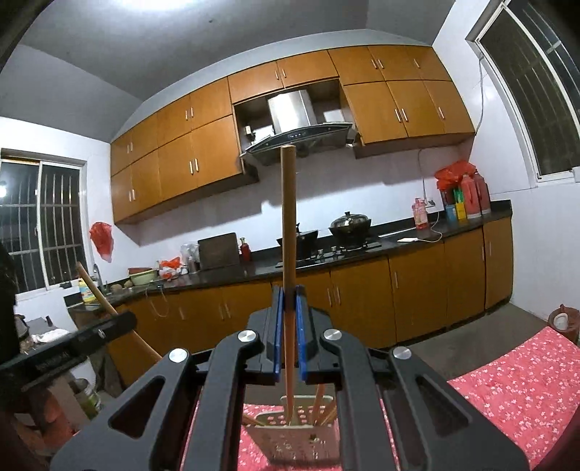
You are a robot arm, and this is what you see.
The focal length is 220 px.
From the camera's viewpoint, the closer of pixel column 239, row 237 and pixel column 414, row 112 is pixel column 414, row 112.
From the camera's viewpoint, the closer of pixel column 147, row 207 and pixel column 317, row 59 is pixel column 317, row 59.
From the camera's viewpoint, the closer of pixel column 230, row 232 and pixel column 308, row 289 is pixel column 308, row 289.
In camera coordinates, pixel column 405, row 324 has a depth of 1.3 m.
Pixel column 405, row 324 and pixel column 239, row 237 sit about 1.6 m from each other.
